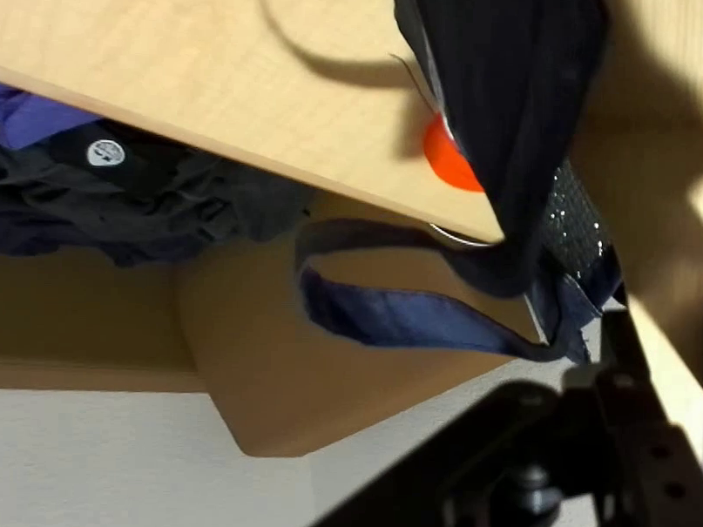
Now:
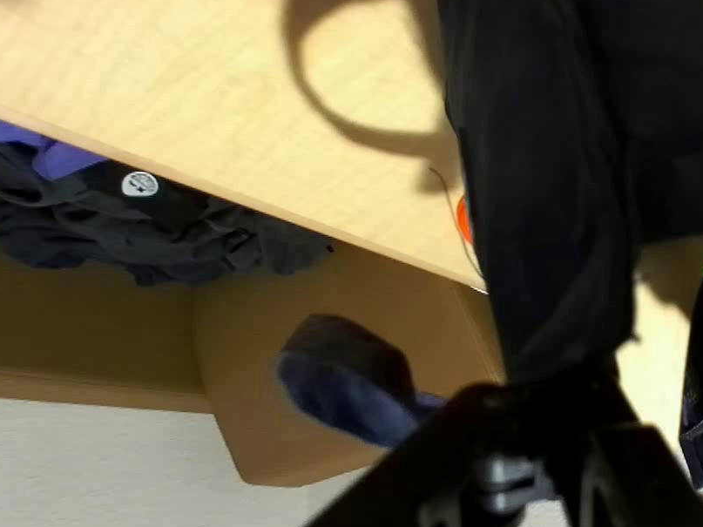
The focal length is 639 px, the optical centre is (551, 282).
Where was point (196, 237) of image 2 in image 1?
[169, 208]
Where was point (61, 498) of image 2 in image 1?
[64, 483]
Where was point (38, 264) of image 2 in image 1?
[14, 251]
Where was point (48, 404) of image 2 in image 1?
[40, 392]
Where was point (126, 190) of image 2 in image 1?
[92, 160]
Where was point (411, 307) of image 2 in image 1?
[393, 263]
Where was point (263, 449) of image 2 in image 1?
[261, 423]
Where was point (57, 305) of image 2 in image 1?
[38, 292]
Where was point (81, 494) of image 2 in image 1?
[83, 478]
